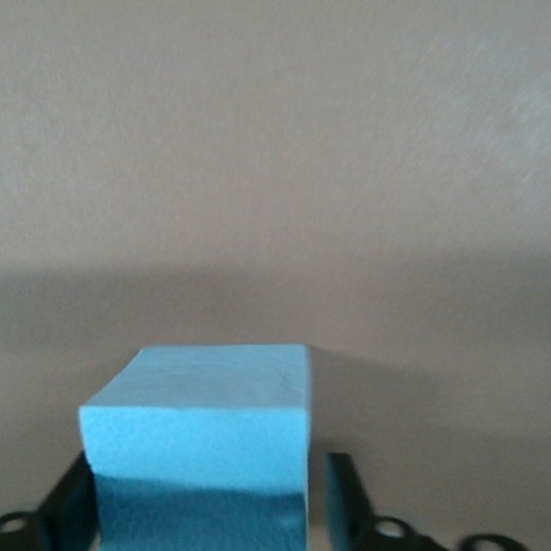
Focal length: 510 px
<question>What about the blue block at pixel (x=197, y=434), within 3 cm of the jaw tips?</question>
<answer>No.</answer>
